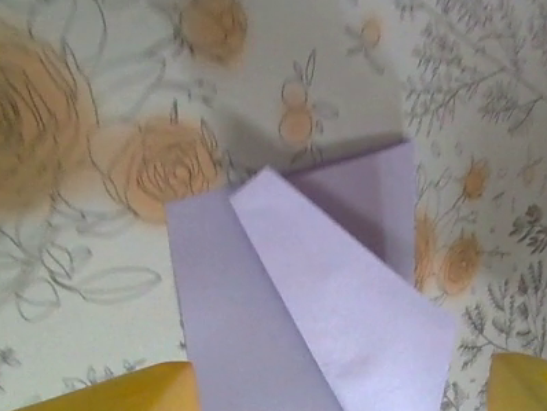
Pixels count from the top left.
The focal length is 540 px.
Of pixel (131, 307) and the plane @ (303, 353), the shallower in depth is pixel (131, 307).
The distance between the lens and pixel (142, 118) is 5 inches.
Pixel (292, 158) and pixel (403, 171) differ in depth, and the closer of them is pixel (292, 158).
In camera coordinates, pixel (139, 88) has a depth of 5 inches.
Between pixel (155, 371) and pixel (505, 349), the nearer to the camera turns out to be pixel (155, 371).
Going straight from pixel (403, 171) to the plane @ (303, 353) covers 3 inches.
